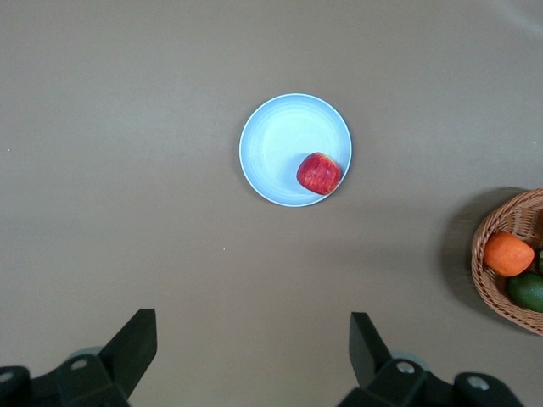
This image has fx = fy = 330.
From the hand's current position, the red apple is to the right.
On the wrist cam picture, the red apple is away from where the fingers aim, vertically, by 0.085 m up.
The gripper's remaining advance to be level with the red apple is 0.405 m.
